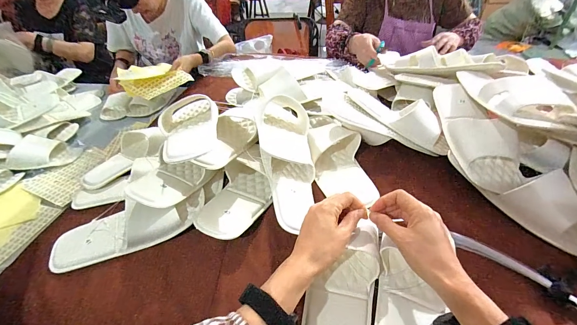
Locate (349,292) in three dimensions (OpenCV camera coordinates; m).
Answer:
(0.081, 0.172, 0.361)

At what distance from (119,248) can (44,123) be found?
0.669 metres

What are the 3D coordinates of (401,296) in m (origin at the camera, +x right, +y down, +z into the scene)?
(0.145, 0.172, 0.350)

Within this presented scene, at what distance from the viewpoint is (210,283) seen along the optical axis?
387mm

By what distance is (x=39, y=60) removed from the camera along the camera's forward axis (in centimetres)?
123.9

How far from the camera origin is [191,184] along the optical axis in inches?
19.10

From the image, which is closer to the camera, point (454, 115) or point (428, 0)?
point (454, 115)

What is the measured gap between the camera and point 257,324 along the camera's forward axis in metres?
0.265

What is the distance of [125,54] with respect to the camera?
1214mm

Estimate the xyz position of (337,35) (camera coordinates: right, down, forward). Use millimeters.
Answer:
(164, -424, 912)

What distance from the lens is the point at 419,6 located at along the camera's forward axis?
1006 millimetres

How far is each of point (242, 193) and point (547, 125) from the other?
518 millimetres

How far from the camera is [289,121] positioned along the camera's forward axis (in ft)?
1.902

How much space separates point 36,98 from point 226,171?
2.745ft

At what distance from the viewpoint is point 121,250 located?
0.424m

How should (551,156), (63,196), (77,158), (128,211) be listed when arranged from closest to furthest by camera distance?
(128,211) < (551,156) < (63,196) < (77,158)

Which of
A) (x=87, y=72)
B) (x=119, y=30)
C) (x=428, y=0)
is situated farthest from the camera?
(x=87, y=72)

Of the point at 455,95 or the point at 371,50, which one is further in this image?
the point at 371,50

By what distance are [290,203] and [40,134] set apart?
85.2 centimetres

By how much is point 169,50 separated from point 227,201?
92.7 cm

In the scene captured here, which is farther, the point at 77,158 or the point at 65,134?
the point at 65,134

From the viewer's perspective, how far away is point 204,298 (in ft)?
1.220

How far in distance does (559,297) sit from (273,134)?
1.493 ft
